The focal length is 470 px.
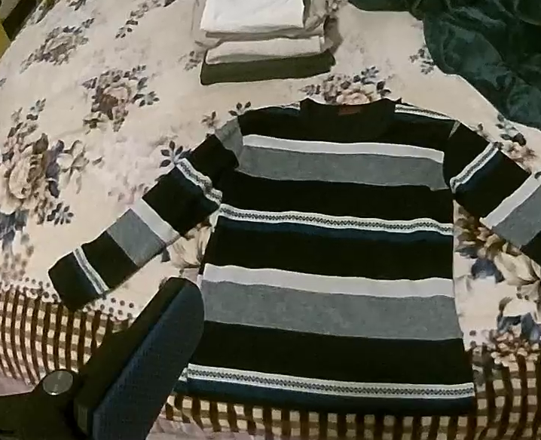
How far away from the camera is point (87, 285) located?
783 mm

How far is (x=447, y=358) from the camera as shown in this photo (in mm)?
637

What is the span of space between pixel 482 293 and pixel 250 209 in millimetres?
418

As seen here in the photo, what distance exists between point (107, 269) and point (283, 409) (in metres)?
0.385

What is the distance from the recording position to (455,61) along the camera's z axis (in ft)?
2.934

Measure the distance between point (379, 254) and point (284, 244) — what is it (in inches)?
6.22

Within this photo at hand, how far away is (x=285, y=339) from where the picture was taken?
0.697m

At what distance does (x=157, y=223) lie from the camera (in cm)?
82.7

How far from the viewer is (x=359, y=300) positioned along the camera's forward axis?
0.705 m

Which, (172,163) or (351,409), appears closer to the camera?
(351,409)

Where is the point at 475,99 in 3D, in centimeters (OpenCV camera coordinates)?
(42.4, -25.0, 86.4)

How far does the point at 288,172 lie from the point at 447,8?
538 mm

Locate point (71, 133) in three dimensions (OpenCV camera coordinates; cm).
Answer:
(-47.1, -17.5, 98.0)

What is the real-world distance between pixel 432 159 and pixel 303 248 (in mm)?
299

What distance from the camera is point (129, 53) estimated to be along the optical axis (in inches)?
42.80

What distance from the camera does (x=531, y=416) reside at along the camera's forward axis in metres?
0.569

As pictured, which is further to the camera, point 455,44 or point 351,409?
point 455,44

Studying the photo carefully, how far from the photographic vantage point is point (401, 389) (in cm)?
63.0

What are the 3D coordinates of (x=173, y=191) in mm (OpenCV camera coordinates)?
(-184, -49, 855)

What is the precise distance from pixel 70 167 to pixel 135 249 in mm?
274
